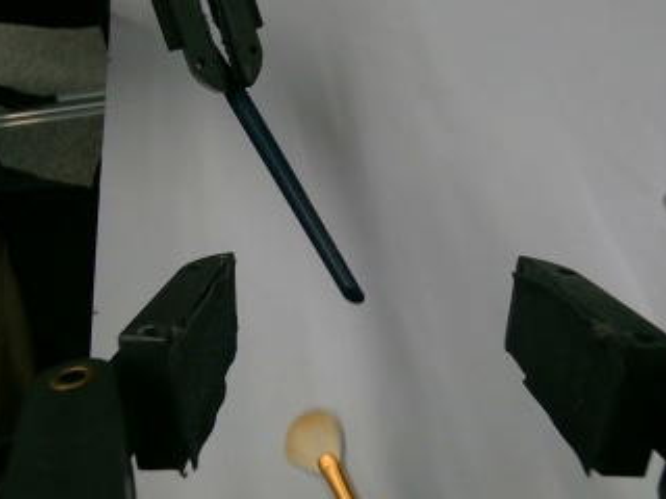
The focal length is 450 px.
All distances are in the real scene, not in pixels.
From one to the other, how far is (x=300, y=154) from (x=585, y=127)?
0.610 ft

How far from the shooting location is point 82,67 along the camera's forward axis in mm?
1232

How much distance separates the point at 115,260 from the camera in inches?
9.98

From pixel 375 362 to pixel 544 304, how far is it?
14.5cm

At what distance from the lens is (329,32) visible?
34.4cm

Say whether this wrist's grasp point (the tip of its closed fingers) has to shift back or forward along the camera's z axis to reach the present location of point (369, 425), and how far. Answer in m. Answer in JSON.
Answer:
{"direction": "forward", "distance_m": 0.097}

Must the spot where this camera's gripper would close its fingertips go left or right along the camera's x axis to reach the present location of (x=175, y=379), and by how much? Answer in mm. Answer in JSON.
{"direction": "left", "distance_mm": 31}

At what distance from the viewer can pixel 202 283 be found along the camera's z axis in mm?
84

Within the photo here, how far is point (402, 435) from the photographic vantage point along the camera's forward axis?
20.7 cm

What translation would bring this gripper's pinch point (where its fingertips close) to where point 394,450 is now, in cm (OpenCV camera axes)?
(2.0, 8.4, 9.1)

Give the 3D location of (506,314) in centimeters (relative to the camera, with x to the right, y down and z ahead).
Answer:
(9.0, 3.4, 23.4)

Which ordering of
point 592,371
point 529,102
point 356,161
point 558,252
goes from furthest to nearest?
point 529,102
point 356,161
point 558,252
point 592,371

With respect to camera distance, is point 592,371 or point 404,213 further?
point 404,213

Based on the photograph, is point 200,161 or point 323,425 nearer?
point 323,425

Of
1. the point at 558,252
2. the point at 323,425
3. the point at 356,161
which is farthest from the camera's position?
the point at 356,161

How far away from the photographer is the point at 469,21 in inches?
13.69

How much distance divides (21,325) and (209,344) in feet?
1.101

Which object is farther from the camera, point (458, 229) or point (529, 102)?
point (529, 102)

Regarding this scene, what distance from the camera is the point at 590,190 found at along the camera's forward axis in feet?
0.885

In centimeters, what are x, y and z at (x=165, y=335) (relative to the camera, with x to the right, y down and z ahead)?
(-2.5, 1.3, 6.8)

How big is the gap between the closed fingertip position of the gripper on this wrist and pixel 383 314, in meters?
0.127

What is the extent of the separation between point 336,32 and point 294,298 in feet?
0.719

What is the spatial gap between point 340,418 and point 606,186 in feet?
0.682

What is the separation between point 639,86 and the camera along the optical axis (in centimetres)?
31.1

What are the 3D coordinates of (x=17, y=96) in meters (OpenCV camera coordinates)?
(-0.830, -0.403, 1.173)

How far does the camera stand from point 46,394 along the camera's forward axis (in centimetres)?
6.1

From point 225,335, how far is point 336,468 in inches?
5.17
